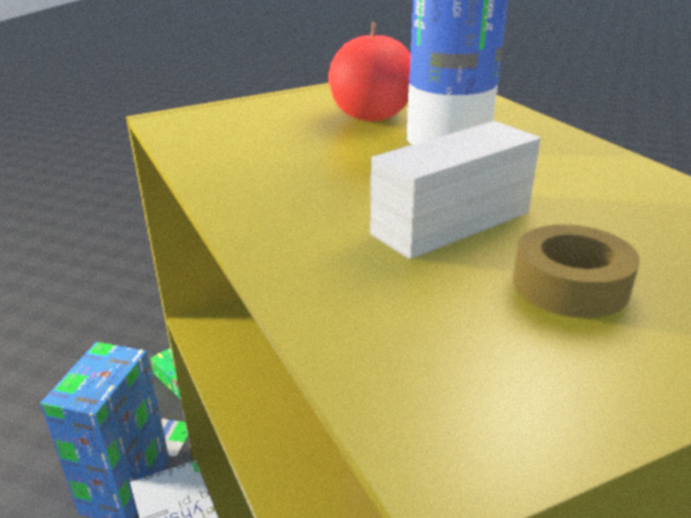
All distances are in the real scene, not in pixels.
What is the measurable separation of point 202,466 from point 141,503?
0.437ft

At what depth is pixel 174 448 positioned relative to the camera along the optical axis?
768mm

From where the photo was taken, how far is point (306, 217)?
38.5 centimetres

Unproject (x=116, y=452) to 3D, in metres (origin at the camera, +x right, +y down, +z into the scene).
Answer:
(-0.225, 0.190, 0.634)

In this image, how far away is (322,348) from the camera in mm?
280

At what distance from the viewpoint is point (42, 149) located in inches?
63.29

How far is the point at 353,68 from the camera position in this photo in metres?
0.486

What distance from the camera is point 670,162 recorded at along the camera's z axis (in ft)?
4.860

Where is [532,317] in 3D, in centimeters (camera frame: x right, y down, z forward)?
(8.3, 2.6, 29.9)

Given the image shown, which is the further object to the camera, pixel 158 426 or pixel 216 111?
pixel 158 426

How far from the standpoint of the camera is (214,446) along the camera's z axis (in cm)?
75.2

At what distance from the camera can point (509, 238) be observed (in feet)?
1.185

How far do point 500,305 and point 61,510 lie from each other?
594 millimetres

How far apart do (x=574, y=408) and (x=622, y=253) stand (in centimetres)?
9.3

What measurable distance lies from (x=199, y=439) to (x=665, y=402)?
0.582 m

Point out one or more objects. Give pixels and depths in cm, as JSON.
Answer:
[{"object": "block", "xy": [452, 187], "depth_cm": 33.9}]
